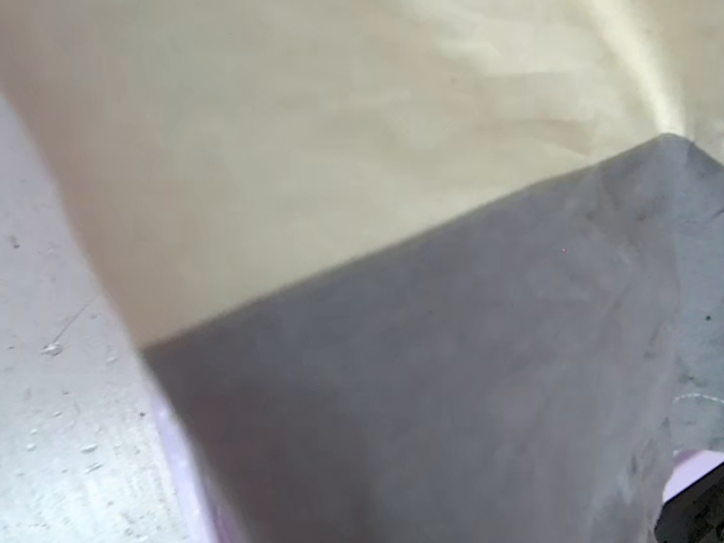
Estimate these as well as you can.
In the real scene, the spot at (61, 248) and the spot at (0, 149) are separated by 3 centimetres, point to point.
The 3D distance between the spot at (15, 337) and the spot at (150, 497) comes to 7 centimetres.
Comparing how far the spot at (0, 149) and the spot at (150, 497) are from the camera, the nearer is the spot at (0, 149).
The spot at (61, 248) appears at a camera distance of 25 centimetres.
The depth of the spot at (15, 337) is 25 centimetres.
